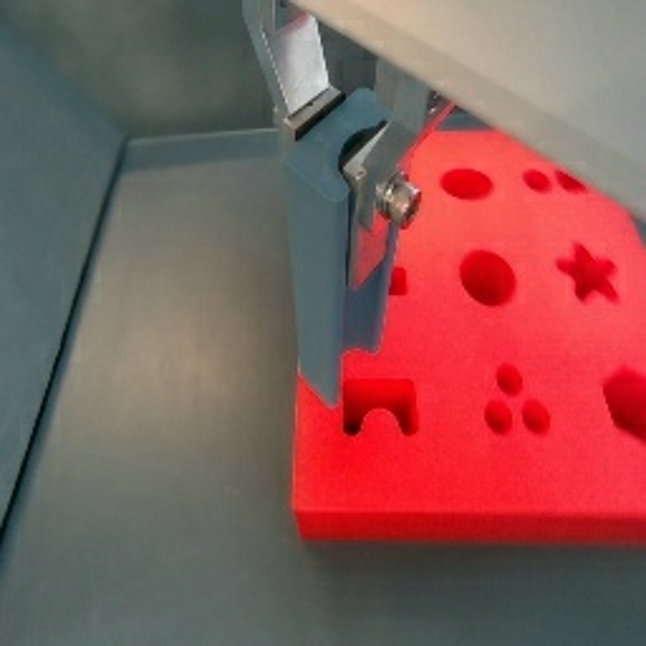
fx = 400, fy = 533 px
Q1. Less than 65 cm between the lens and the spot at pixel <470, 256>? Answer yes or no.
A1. yes

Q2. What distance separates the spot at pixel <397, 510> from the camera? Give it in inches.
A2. ~7.8 in

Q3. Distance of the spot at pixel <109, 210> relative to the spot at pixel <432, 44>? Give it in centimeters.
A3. ~37.4 cm

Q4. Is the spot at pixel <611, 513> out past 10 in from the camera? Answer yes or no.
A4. no

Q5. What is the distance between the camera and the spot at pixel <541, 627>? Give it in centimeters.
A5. ~21.5 cm

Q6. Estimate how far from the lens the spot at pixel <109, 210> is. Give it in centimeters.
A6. ~37.3 cm

